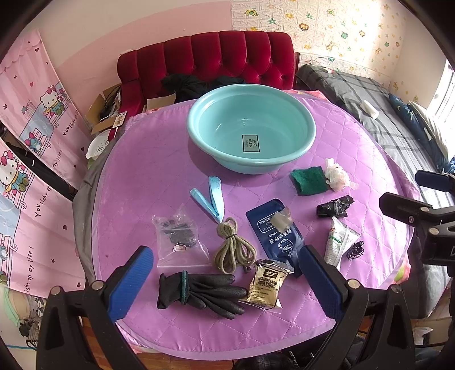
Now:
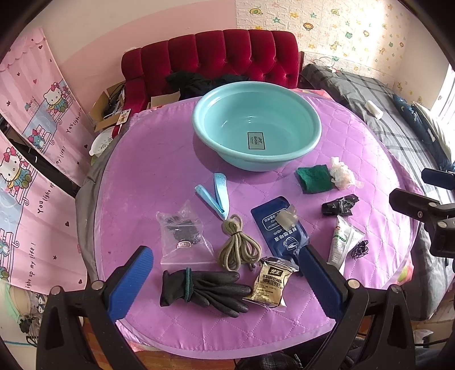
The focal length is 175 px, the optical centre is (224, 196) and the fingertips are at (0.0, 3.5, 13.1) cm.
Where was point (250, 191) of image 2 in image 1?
[244, 194]
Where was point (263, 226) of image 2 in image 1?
[258, 229]
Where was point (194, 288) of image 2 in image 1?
[190, 290]
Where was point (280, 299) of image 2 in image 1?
[276, 301]
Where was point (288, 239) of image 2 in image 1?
[283, 241]
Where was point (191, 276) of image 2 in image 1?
[187, 279]
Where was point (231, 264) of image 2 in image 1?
[227, 267]
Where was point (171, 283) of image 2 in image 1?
[168, 286]
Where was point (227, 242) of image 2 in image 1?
[222, 245]
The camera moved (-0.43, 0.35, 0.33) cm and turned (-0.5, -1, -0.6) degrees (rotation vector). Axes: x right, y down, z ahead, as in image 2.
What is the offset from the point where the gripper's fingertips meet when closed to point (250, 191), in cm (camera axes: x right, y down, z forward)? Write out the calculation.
In image 1: (244, 194)
Lens distortion: small
Corrected for the turn = (244, 194) rotated by (0.5, 1, 0.6) degrees = (247, 193)
Parallax in x = 247 − 250 = -3 px, too small to triangulate
Depth ≈ 35.4 cm
Right of the camera = (x − centre x) × depth / focal length = (250 − 224) × 35.4 / 175 = 5.3 cm
Down from the camera = (y − centre y) × depth / focal length = (191 − 196) × 35.4 / 175 = -1.0 cm
From the fingertips = (right, down, depth) − fingertips = (5.3, -1.0, 35.4) − (0.0, 3.5, 13.1) = (5.3, -4.5, 22.3) cm
If I closed now, would that point be between the fingertips? no
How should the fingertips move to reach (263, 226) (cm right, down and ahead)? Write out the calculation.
In image 1: (258, 229)
Lens distortion: small
Corrected for the turn = (258, 229) rotated by (0.5, 1, 0.6) degrees = (261, 228)
Parallax in x = 261 − 263 = -2 px, too small to triangulate
Depth ≈ 31.9 cm
Right of the camera ≈ 7.3 cm
Down from the camera ≈ 5.5 cm
From the fingertips = (right, down, depth) − fingertips = (7.3, 5.5, 31.9) − (0.0, 3.5, 13.1) = (7.3, 2.0, 18.8) cm
If I closed now, would that point be between the fingertips? no
